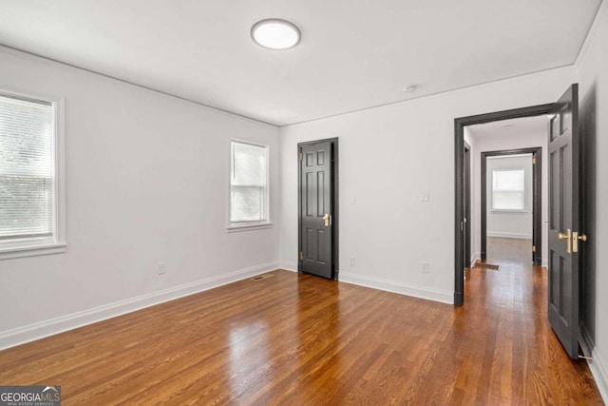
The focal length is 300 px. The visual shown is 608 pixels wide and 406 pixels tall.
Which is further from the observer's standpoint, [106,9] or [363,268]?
[363,268]

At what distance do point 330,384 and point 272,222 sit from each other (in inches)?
133

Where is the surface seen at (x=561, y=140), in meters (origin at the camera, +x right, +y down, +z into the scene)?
(2.19, -0.53, 2.51)

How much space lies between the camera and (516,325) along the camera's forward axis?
2.94 m

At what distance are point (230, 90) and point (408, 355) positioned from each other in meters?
3.32

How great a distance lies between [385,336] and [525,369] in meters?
1.04

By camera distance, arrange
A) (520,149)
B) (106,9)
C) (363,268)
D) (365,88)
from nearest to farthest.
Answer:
(106,9)
(365,88)
(363,268)
(520,149)

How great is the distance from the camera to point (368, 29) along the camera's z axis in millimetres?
2279

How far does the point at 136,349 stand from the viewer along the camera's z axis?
2484 millimetres

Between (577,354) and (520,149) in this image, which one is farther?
(520,149)

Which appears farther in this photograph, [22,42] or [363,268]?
[363,268]

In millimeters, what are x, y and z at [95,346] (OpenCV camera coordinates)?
(-1782, 1226, 2535)

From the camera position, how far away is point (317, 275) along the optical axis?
479 cm

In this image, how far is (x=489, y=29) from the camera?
2260 millimetres

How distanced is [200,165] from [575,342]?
4216mm

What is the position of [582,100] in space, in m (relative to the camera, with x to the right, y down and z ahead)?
(2.41, -0.89, 2.57)

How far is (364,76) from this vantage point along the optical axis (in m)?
3.15

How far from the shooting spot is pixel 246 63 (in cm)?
284

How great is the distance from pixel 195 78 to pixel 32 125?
1.52 m

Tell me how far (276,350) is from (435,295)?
2214mm

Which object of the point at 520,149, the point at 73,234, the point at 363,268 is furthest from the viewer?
the point at 520,149

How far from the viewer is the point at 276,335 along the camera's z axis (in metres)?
2.73

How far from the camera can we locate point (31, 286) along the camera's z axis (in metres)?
2.65
